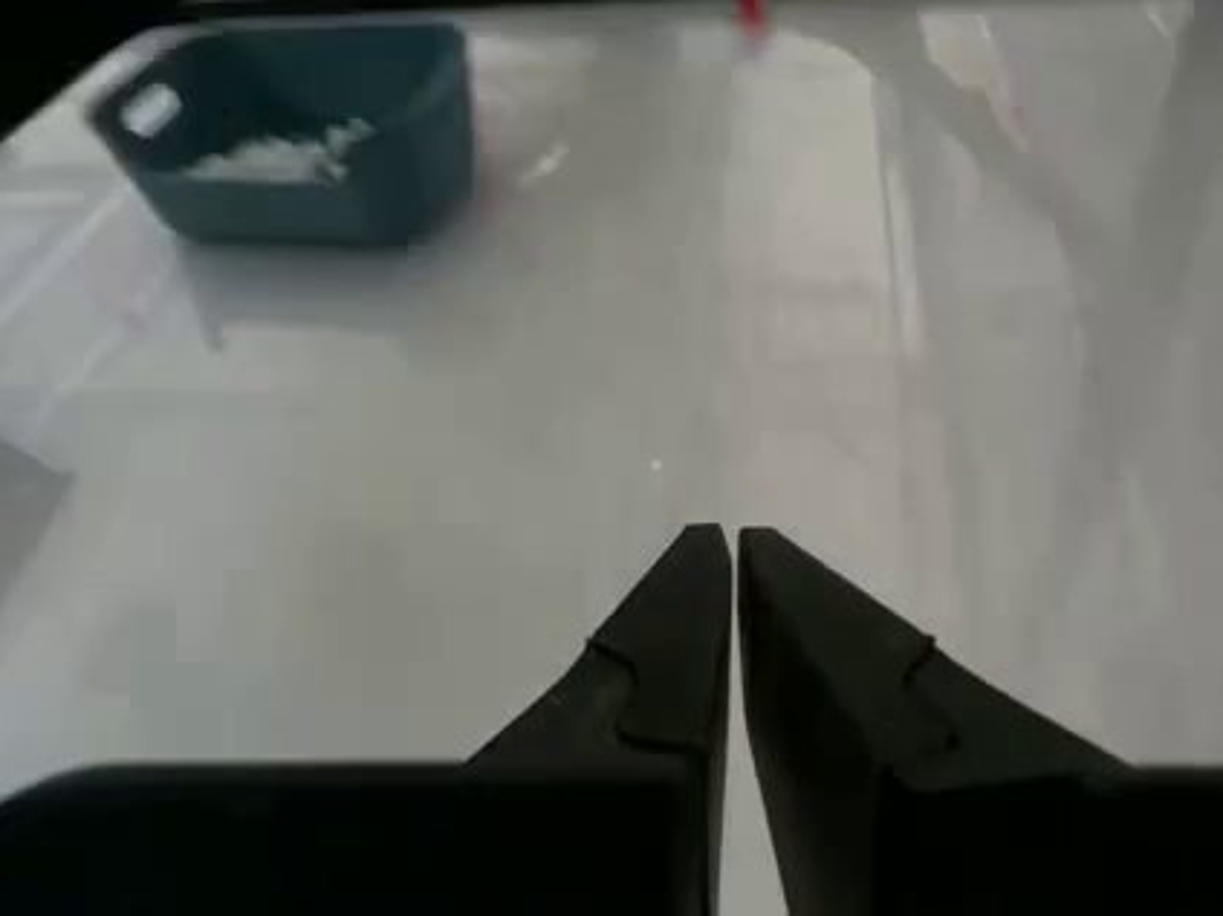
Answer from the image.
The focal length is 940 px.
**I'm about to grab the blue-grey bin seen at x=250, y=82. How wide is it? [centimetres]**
Approx. 15.1 centimetres

